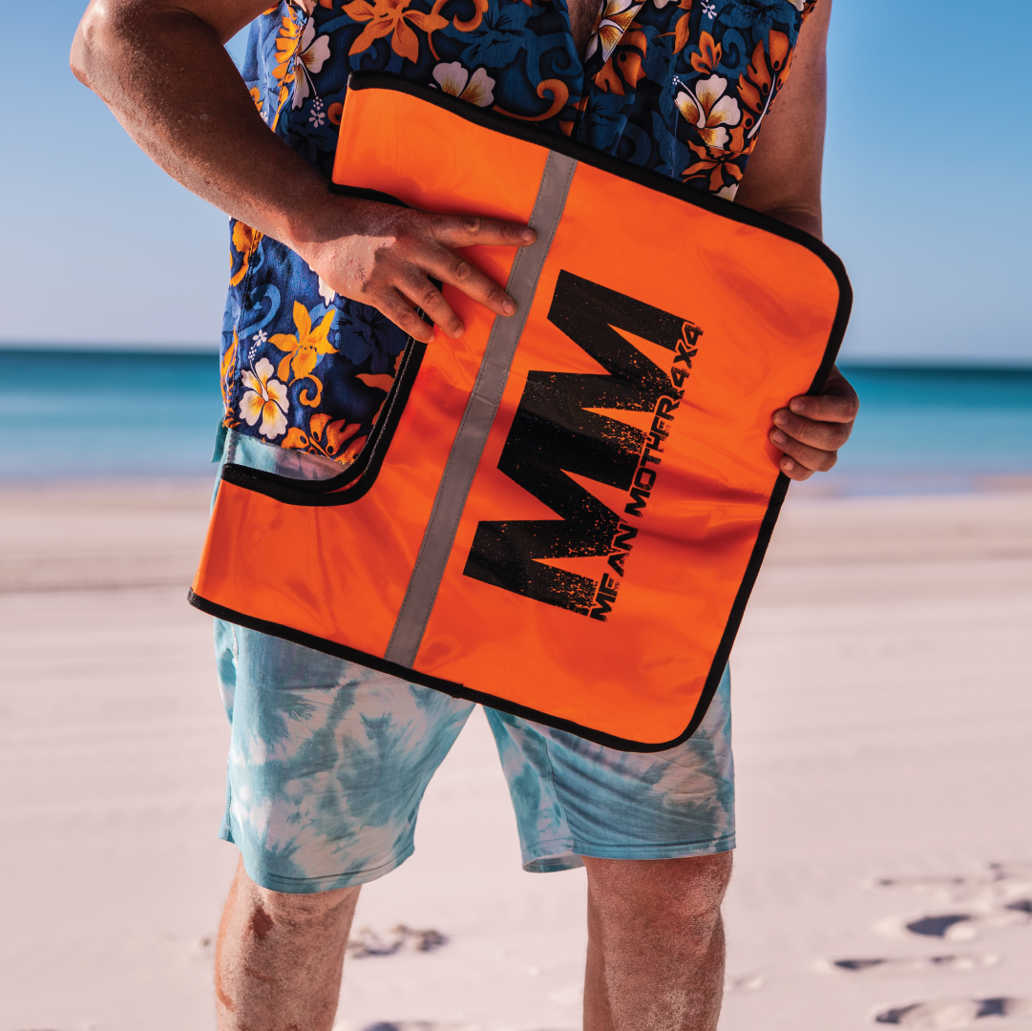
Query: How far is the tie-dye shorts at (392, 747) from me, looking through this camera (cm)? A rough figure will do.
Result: 118
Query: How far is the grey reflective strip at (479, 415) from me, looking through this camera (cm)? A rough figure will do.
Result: 111
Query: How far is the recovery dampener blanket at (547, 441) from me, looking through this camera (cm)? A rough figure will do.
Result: 111
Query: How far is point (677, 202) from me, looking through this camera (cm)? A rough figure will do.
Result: 107
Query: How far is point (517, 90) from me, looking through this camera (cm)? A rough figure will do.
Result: 108
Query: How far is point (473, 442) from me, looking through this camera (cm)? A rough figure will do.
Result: 111
